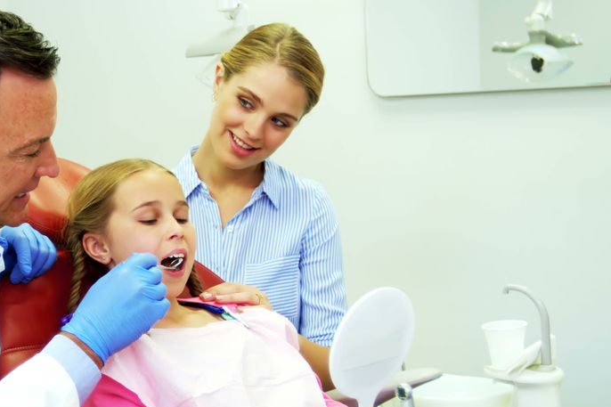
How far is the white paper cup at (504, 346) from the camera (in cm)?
170.6
